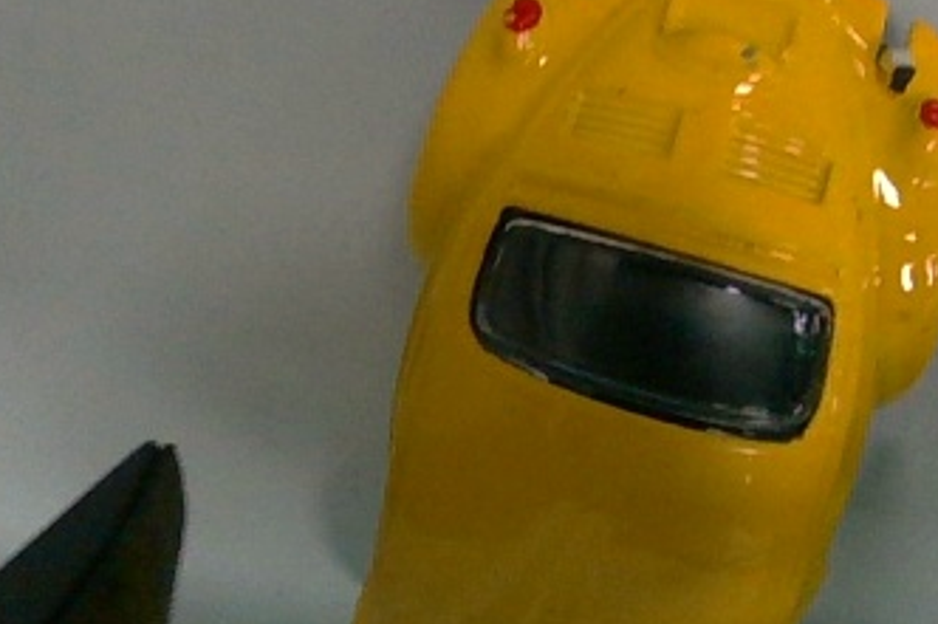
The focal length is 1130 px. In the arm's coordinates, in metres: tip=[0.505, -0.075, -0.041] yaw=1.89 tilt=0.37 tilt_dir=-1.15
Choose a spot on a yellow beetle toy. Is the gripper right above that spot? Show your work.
Yellow beetle toy: pixel (656, 399)
Where the gripper would land: (555, 451)
Offset right in the picture ≈ 0.008 m
Offset up in the picture ≈ 0.016 m
Picture right, in the arm's axes = (cos(yaw), sin(yaw)) = (cos(1.89), sin(1.89)) = (-0.314, 0.949)
Picture up, in the arm's axes = (-sin(yaw), cos(yaw)) = (-0.949, -0.314)
Move = offset right × picture right + offset up × picture up = 0.008 × (-0.314, 0.949) + 0.016 × (-0.949, -0.314) = (-0.018, 0.003) m
Target = tip + move = (0.505, -0.075) + (-0.018, 0.003) = (0.487, -0.072) m
Distance to move = √((-0.018)² + 0.003²) = 0.018 m
Lined up (within 0.02 m)? 0.018 < 0.02, so yes
